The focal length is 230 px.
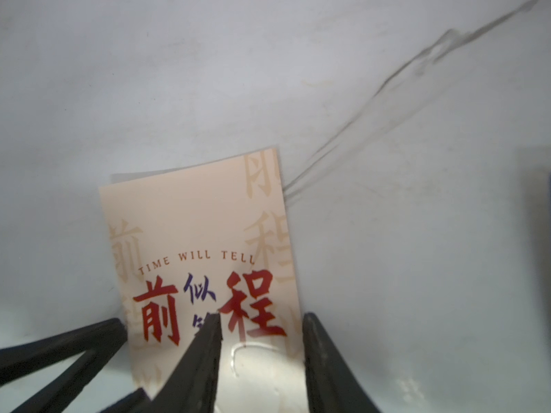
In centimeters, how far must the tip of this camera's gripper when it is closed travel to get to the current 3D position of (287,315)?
1.3

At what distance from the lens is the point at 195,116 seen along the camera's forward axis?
0.350 feet

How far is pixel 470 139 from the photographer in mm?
87

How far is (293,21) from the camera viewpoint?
9.7 centimetres

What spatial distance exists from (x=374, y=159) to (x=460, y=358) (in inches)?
2.93

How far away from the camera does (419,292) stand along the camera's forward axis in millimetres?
93

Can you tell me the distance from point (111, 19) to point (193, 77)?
0.06 m

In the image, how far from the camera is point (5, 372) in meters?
0.08

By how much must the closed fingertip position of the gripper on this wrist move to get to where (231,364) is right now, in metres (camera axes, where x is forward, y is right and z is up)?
(0.012, -0.014, -0.021)

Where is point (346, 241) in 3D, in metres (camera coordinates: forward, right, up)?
(0.097, 0.029, -0.013)

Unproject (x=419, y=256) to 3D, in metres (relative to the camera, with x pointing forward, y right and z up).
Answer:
(0.092, 0.054, -0.018)

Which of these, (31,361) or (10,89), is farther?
(10,89)

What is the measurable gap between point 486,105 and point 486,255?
1.96 inches

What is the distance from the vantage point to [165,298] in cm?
11.4

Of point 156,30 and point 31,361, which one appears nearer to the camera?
point 31,361

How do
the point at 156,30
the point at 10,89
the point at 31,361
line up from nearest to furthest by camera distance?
the point at 31,361 < the point at 156,30 < the point at 10,89

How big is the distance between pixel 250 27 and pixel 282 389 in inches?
5.90

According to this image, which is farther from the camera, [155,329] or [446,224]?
[155,329]

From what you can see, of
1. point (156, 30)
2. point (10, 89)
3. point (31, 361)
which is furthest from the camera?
point (10, 89)

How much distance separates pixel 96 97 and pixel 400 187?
15.5cm

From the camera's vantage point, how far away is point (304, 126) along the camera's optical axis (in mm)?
98

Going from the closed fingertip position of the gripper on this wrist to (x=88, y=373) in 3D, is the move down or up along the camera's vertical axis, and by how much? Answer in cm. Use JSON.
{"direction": "down", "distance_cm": 2.5}

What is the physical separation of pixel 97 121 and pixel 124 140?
2.1cm

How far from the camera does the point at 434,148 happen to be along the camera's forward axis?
0.294ft

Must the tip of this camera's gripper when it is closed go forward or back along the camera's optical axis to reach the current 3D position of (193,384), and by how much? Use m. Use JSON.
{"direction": "back", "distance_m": 0.034}

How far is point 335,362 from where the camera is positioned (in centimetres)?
7.1

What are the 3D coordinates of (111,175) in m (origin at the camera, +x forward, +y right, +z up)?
(0.118, -0.088, 0.016)
